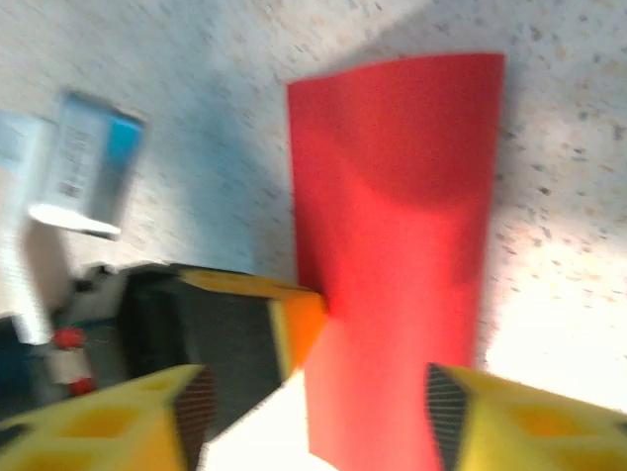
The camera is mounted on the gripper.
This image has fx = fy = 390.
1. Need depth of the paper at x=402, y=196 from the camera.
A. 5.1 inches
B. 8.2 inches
A
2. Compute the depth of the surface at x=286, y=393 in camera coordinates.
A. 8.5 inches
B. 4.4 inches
A
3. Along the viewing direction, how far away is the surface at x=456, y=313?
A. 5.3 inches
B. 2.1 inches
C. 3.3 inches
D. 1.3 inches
A
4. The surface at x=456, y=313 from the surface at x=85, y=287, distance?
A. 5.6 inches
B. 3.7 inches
A
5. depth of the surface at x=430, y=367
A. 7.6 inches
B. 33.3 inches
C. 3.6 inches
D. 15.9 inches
C
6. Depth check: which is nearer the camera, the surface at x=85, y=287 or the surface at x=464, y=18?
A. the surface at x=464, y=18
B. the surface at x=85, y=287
A
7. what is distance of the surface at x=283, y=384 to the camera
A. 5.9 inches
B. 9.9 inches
A
